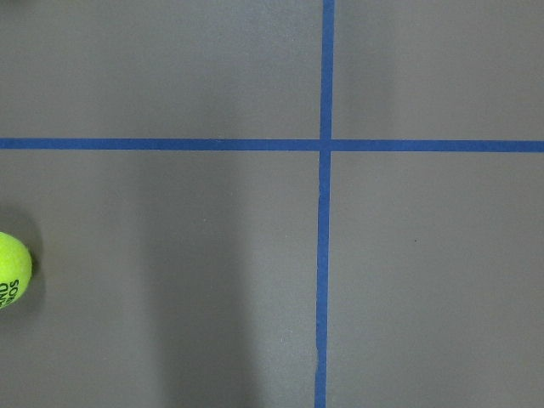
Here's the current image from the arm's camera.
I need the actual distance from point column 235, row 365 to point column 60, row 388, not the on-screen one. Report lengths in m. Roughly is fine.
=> 0.17 meters
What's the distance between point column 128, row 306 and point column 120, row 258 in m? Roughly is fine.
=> 0.04 meters
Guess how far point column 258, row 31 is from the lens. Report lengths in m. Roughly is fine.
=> 0.34 meters
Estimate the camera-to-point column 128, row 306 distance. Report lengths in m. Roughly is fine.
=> 0.36 meters
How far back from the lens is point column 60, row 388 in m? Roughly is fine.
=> 0.37 meters
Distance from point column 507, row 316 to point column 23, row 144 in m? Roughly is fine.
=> 0.46 meters
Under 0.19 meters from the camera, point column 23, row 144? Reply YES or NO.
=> NO
